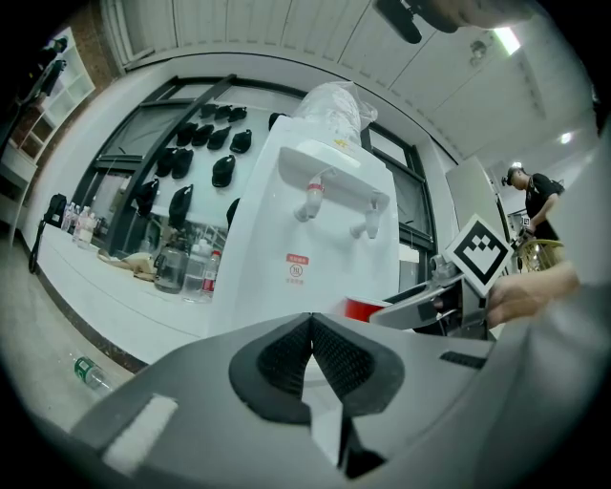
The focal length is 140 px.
Q: the surface at (420, 177) further from lens than the surface at (221, 312)
A: Yes
Q: distance from camera to the surface at (414, 128)?
A: It's about 53.1 inches away.
Q: how far away is the surface at (336, 157) from the camera in this shot
A: 9.4 inches, roughly.
Q: Figure out whether the surface at (317, 321) or the surface at (405, 163) is nearer the camera.
A: I'd say the surface at (317, 321).
Q: Calculate the distance from the surface at (414, 128) to the surface at (333, 293).
A: About 94.8 inches apart.
